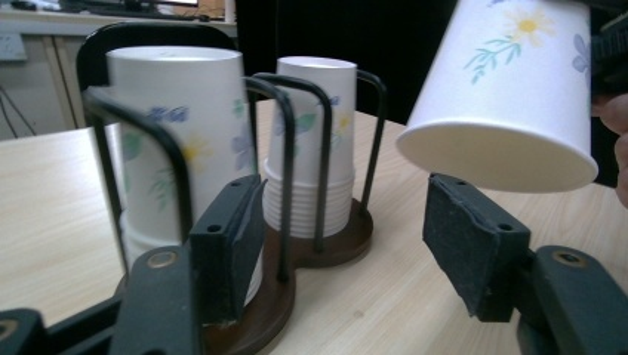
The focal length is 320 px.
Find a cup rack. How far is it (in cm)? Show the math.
Position in the image: (277, 303)
Endpoints: (279, 332), (319, 87)
Apparent size = sqrt((319 - 279)**2 + (332 - 87)**2) = 248 px
Real size ~ 14.2 cm
Depth = focal length * real size / apparent size = 320 * 14.2 / 248 = 18.3 cm
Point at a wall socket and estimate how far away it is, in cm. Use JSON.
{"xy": [17, 49], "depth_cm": 109.5}
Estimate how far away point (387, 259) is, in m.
0.25
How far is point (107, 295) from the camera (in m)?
0.20
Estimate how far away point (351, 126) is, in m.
0.23
